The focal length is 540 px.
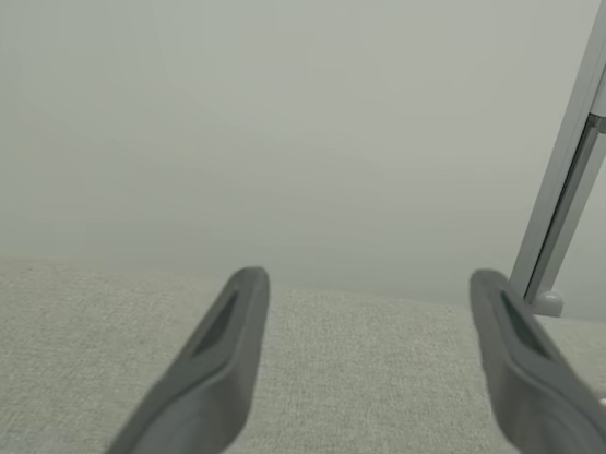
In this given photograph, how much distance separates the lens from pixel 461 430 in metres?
0.281

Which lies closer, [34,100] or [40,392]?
[40,392]

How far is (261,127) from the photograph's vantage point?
673 mm

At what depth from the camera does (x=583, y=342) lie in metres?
0.388

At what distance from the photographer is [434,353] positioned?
1.160 ft

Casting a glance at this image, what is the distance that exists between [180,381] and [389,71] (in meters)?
0.595

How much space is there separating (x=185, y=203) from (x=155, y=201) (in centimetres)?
3.8

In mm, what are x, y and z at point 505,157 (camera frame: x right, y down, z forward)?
(254, -88, 647)

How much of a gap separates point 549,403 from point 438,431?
9.04 inches

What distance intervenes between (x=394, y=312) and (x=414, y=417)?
4.91 inches

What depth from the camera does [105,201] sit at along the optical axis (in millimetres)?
743

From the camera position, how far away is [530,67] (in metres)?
0.599

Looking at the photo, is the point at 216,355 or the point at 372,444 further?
the point at 372,444

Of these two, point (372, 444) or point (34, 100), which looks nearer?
point (372, 444)

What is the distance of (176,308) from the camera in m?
0.386

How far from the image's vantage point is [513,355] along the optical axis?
78 mm

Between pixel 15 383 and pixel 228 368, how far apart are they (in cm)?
26.7

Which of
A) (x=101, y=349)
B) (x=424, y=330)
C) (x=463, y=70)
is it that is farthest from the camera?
(x=463, y=70)

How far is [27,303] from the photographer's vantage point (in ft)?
1.245

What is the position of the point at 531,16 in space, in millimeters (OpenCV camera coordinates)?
(257, -239, 578)

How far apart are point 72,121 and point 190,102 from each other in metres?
0.151

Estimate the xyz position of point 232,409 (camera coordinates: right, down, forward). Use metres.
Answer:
(-0.010, 0.027, 0.081)

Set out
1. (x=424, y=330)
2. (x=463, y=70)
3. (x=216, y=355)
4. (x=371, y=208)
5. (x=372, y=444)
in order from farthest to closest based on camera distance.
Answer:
(x=371, y=208) → (x=463, y=70) → (x=424, y=330) → (x=372, y=444) → (x=216, y=355)
